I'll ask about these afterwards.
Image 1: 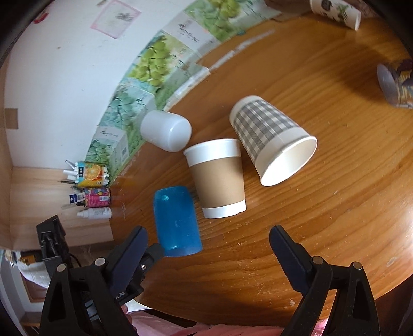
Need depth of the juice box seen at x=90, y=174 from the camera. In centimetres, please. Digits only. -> 43.1
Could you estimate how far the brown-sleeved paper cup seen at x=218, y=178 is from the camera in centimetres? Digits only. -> 16.6
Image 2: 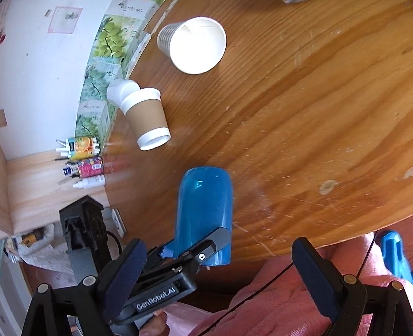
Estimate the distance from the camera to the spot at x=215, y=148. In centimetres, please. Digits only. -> 24.3
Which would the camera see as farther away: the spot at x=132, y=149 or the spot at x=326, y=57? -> spot at x=132, y=149
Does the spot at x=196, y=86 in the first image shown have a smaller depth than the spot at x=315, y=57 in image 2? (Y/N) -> N
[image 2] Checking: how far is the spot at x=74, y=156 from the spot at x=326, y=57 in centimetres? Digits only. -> 75.5
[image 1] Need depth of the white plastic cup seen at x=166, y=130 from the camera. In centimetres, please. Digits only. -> 23.1
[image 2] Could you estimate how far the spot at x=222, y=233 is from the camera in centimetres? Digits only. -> 16.8
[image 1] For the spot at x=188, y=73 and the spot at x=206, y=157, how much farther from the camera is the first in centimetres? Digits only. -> 11.4
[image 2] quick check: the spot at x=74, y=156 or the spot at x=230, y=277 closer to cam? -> spot at x=74, y=156
